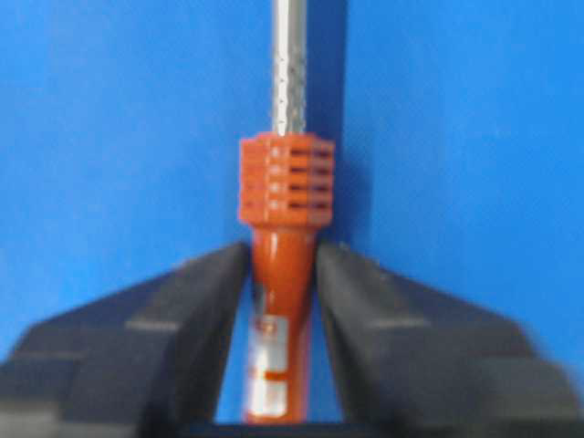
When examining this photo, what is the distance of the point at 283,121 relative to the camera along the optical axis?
0.503ft

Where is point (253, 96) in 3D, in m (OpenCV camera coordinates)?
(-0.009, -0.034, 0.155)

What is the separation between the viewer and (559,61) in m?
0.160

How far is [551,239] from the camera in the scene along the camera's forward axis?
0.161 metres

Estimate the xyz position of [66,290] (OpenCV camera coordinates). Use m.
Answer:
(-0.058, 0.017, 0.156)

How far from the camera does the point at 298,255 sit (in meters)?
0.151

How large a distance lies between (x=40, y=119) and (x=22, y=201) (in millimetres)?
22

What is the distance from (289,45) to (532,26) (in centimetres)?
6.6

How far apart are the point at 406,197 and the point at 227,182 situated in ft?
0.159

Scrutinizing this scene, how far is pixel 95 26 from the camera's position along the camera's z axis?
154mm

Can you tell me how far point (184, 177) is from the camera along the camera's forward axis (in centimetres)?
15.5

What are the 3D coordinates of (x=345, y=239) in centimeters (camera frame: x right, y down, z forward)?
(1.5, 0.3, 15.9)

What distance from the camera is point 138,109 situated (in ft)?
0.507

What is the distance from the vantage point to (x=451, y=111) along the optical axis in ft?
0.528

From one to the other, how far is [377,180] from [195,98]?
0.053 meters

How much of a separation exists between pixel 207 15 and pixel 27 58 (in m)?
0.048

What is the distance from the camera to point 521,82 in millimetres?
160

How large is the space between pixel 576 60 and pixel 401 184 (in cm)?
5.8
